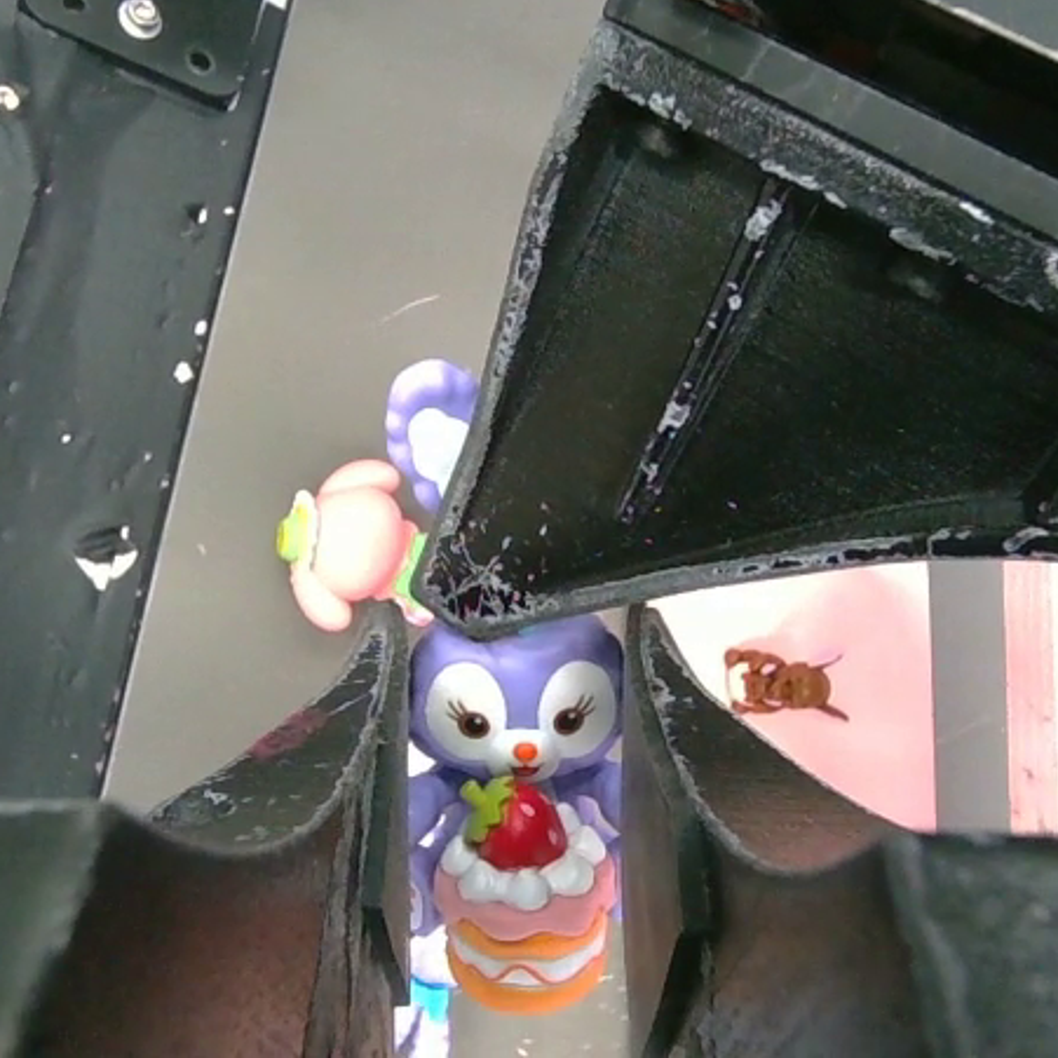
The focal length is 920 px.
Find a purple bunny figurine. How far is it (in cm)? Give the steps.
Position in the image: (432, 395)
Edge pixels: (408, 481), (443, 360)
Apparent span = √((443 - 408)² + (481 - 360)²) = 126 px
True span ≈ 1.8 cm
Depth = focal length · true span / apparent span = 920 · 1.8 / 126 = 13.1 cm
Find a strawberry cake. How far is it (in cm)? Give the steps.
Position in the image: (526, 880)
Edge pixels: (506, 1012), (540, 792)
Apparent span = √((540 - 506)² + (1012 - 792)²) = 223 px
True span ≈ 3.2 cm
Depth = focal length · true span / apparent span = 920 · 3.2 / 223 = 13.2 cm
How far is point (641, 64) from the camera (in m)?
0.084
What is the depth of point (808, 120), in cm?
8.0
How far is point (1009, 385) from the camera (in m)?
0.091
